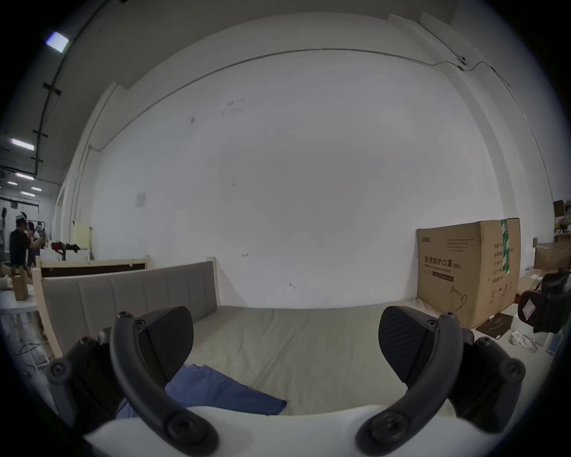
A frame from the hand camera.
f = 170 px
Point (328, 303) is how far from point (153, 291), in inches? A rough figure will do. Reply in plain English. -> Measured in 3D, the distance from point (153, 291) to point (328, 303) is 42 inches.
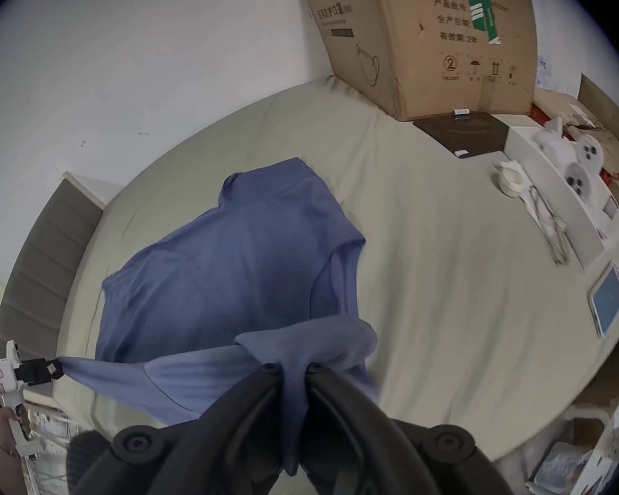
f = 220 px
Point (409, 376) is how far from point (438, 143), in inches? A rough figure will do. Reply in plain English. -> Measured in 3D, the distance from point (438, 143) to point (409, 376) is 17 inches.
